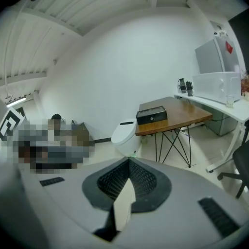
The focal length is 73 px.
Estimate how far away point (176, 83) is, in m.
1.10
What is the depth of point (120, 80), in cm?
125.8
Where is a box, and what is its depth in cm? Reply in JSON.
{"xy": [151, 116], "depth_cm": 55.7}
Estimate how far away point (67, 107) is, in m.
1.77
